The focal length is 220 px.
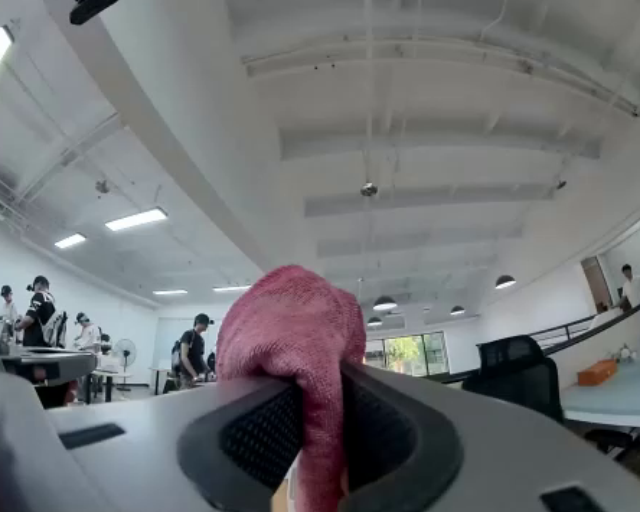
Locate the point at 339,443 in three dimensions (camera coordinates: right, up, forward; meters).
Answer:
(0.009, -0.089, 0.084)

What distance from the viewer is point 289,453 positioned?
7.7cm

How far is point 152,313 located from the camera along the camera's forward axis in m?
5.614

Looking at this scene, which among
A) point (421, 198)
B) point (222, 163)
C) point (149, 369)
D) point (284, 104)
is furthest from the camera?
point (149, 369)

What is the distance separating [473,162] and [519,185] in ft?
4.962

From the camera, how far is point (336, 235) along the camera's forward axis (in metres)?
4.329

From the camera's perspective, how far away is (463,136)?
2345 mm

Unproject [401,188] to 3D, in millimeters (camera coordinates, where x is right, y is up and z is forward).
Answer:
(1324, 1112, 3341)

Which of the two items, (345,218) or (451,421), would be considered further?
(345,218)

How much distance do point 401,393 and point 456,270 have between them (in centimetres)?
626.8

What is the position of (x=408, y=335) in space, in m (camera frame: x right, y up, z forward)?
(2.736, -2.461, 6.214)

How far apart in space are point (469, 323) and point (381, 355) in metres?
3.064

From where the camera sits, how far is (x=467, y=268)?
5.194 m

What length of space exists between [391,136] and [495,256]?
4884 mm

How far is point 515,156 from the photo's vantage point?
8.304 ft

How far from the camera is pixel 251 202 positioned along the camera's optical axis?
72.40 inches

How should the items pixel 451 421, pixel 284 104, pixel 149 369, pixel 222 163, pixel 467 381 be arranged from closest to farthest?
1. pixel 451 421
2. pixel 467 381
3. pixel 222 163
4. pixel 284 104
5. pixel 149 369

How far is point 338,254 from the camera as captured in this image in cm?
475.0

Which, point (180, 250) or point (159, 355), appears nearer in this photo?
point (180, 250)

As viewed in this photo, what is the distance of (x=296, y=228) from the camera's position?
345.2 cm

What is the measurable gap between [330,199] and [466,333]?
6.119 meters

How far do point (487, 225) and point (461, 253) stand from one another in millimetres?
992
